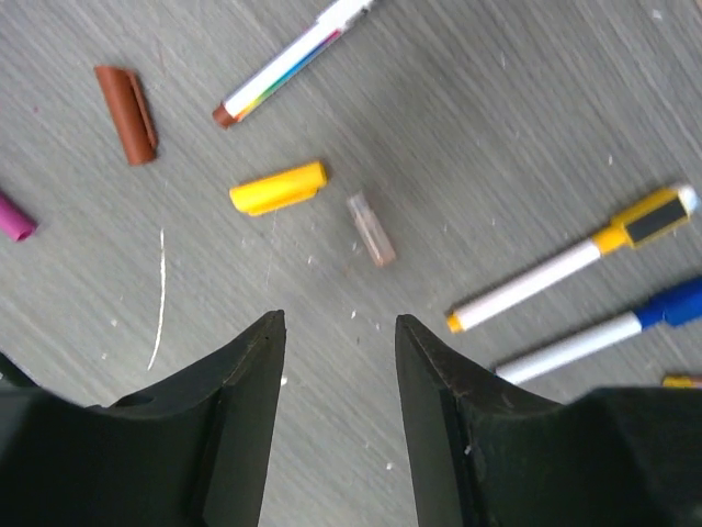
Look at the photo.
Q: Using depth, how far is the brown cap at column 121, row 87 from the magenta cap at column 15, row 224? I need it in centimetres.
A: 8.9
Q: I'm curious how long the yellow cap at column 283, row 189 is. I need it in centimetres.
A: 4.2
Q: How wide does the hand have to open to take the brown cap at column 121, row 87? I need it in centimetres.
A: 1.6
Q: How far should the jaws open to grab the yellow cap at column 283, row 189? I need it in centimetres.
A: 1.5
